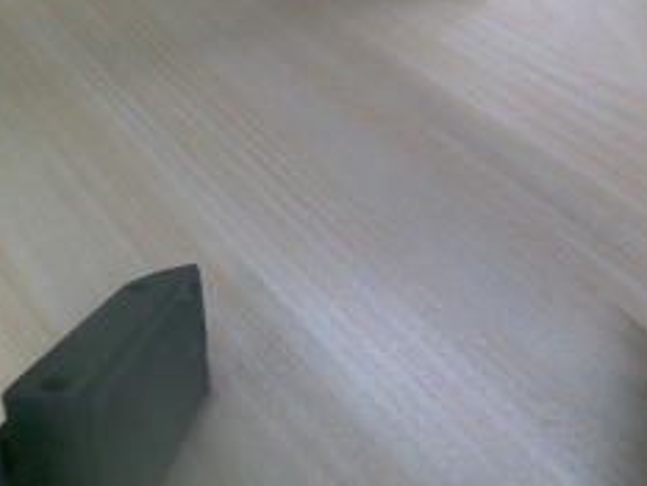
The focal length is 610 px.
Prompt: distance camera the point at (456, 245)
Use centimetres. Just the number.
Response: 11.5

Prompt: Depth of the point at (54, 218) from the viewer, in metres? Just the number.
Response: 0.127

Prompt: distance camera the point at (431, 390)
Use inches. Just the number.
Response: 4.0

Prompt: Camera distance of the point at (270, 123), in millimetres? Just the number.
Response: 135

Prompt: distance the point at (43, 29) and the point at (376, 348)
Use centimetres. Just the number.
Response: 11.7

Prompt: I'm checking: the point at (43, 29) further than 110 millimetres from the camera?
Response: yes

